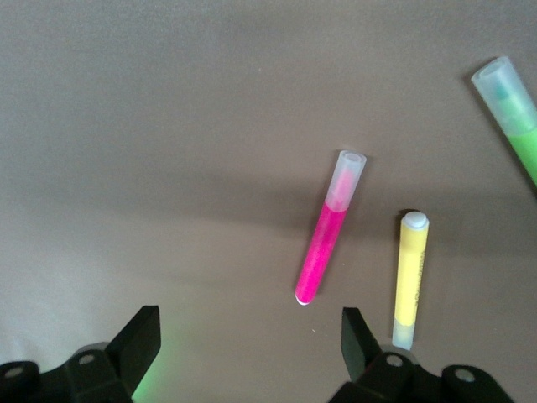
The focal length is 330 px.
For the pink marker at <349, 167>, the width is 15 millimetres.
